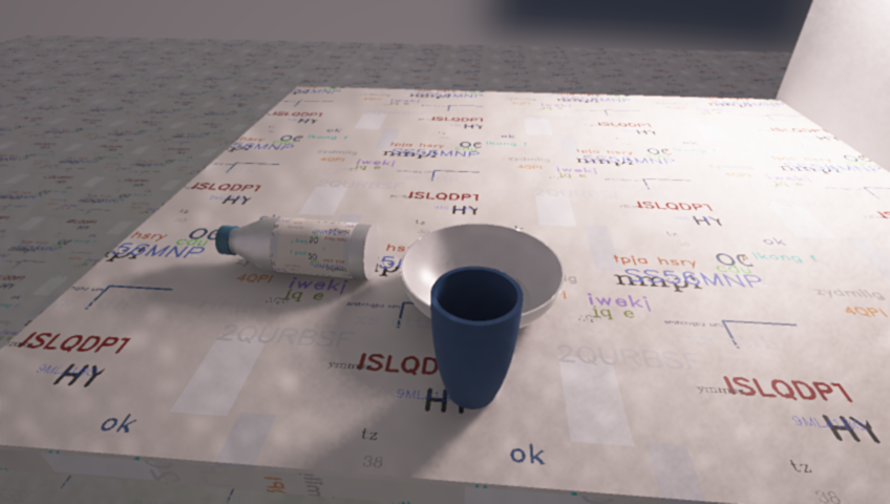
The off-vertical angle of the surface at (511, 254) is 42 deg.
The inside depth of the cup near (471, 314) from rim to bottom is 3.6 inches.
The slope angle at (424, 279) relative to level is 40 deg.
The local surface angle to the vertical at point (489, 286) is 1 deg.
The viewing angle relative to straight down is 56 deg.
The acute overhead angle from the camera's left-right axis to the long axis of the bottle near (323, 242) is 8 deg.
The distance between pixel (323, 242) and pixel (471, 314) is 6.7 inches.
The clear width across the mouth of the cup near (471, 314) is 2.1 inches.
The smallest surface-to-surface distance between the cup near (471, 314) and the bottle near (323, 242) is 4.9 inches.
